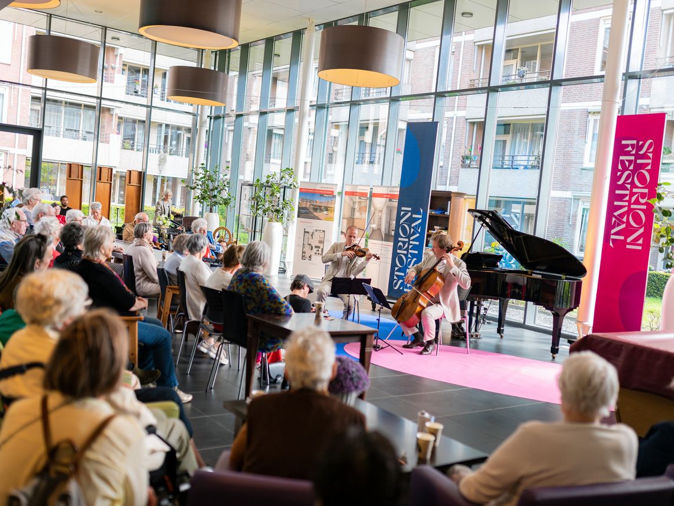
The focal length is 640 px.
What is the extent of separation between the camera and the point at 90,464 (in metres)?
1.71

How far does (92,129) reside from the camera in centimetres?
1585

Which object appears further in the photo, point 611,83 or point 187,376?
point 611,83

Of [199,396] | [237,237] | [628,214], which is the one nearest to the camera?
[199,396]

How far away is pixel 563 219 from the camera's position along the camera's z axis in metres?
9.15

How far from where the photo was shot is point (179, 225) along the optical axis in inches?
547

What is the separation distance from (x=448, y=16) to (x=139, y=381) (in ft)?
30.7

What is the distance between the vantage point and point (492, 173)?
1008 cm

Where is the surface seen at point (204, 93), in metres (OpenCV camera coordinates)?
(-2.06, -2.48, 9.93)

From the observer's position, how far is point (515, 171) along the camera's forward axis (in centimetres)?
975

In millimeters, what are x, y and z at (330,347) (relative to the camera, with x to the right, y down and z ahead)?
(-23, 340, 2299)

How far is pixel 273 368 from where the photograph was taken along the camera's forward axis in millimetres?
5241

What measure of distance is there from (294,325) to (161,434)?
68.9 inches

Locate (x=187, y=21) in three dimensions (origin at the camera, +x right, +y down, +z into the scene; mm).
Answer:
(-1327, -2049, 5662)

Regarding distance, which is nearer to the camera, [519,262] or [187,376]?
[187,376]

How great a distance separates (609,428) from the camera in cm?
211

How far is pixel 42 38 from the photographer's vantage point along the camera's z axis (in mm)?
9565

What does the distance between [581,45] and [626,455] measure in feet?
27.1

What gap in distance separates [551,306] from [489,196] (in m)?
3.43

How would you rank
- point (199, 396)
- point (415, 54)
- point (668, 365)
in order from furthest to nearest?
point (415, 54) → point (199, 396) → point (668, 365)

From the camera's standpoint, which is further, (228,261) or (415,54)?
(415,54)

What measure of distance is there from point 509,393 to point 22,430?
187 inches

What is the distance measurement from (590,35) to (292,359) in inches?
330
